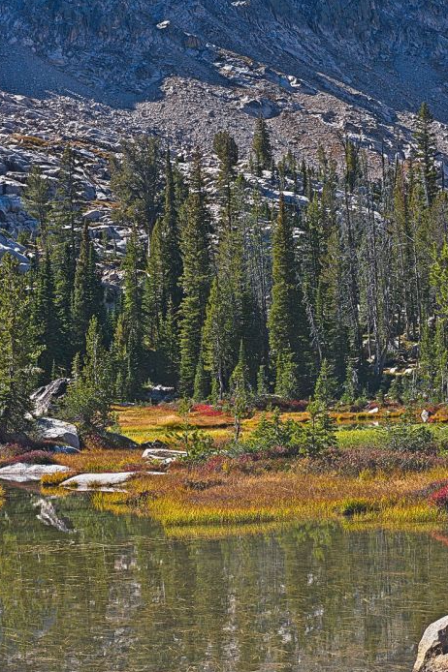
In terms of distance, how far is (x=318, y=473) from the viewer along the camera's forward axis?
100ft

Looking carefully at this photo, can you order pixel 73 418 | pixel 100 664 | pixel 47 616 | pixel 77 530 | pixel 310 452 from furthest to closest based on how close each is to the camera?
pixel 73 418 → pixel 310 452 → pixel 77 530 → pixel 47 616 → pixel 100 664

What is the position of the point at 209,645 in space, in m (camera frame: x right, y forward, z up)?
(-0.23, 11.45, -5.12)

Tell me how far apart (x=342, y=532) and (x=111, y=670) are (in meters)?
12.6

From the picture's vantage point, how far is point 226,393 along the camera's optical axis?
74009 millimetres

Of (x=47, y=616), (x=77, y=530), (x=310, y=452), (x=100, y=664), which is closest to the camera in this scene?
(x=100, y=664)

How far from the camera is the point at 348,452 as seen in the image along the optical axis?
3282cm

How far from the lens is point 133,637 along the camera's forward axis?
1193cm

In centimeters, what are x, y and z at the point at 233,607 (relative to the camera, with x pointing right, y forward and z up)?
(18, 1374, -537)

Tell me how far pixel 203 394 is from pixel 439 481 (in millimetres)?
51252

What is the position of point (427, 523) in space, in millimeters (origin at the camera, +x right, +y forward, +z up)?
(6645, 22883, -6141)

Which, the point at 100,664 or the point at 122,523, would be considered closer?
the point at 100,664

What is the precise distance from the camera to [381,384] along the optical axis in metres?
75.8

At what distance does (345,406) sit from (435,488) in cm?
3917

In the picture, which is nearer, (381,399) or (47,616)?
(47,616)

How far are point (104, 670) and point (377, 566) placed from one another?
8.48m

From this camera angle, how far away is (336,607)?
13461mm

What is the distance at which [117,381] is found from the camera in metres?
74.0

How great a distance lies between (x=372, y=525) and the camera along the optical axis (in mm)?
22760

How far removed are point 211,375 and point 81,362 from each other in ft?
46.7

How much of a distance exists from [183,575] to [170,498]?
413 inches

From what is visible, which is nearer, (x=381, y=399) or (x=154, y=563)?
(x=154, y=563)

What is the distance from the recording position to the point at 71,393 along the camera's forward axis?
50456mm
